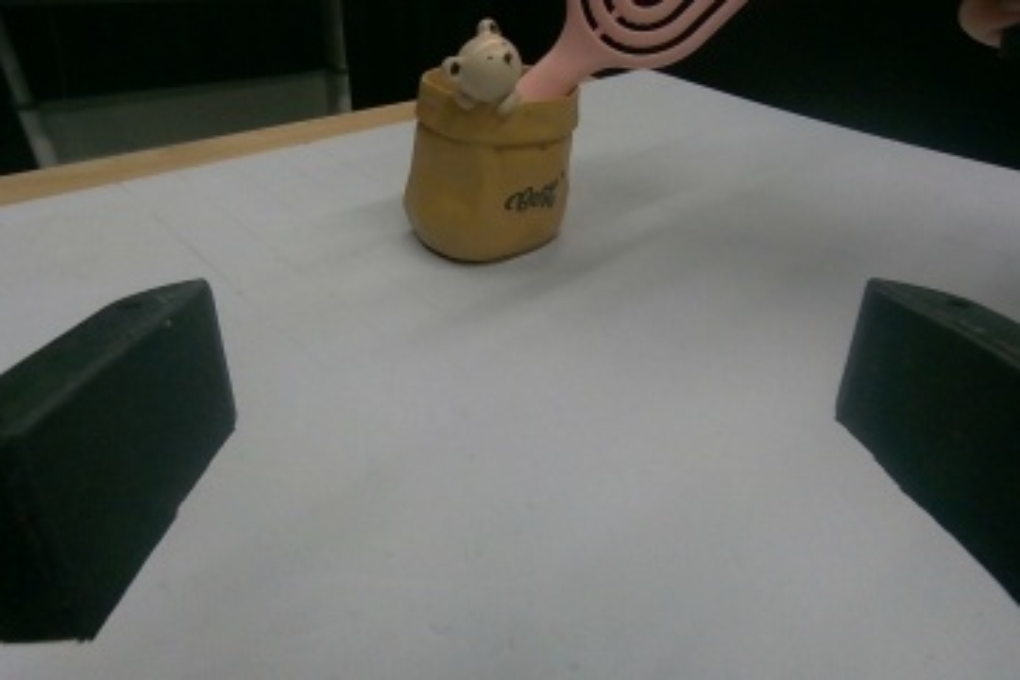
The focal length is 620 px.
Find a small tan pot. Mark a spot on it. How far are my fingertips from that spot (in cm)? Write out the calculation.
Where the fingertips would meet: pixel (532, 314), depth ≈ 10.8 cm
Small tan pot: pixel (485, 191), depth ≈ 28.1 cm
Ahead = object depth − fingertip depth = 28.1 − 10.8 = 17.3 cm
Right of the fingertips ≈ -1.4 cm
Down from the fingertips ≈ -6.4 cm
Total distance = √(ahead² + right² + down²) = √(17.3² + (-1.4)² + (-6.4)²) = 18.5 cm
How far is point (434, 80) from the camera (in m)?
0.272
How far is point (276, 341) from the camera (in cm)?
24.4
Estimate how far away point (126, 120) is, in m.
1.504
